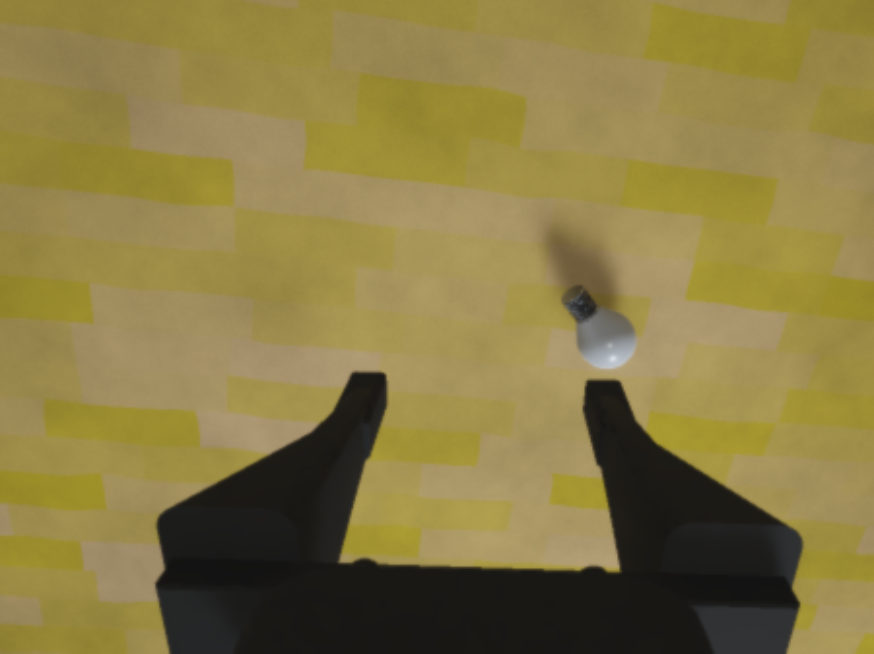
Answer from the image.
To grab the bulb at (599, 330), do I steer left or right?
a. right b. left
a
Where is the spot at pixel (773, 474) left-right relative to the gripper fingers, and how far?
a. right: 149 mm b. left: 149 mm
a
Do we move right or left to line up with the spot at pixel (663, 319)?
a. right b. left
a
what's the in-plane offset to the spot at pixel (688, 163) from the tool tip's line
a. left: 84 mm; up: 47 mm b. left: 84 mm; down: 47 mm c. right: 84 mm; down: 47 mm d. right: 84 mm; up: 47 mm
d
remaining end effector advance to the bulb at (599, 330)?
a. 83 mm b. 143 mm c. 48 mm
a
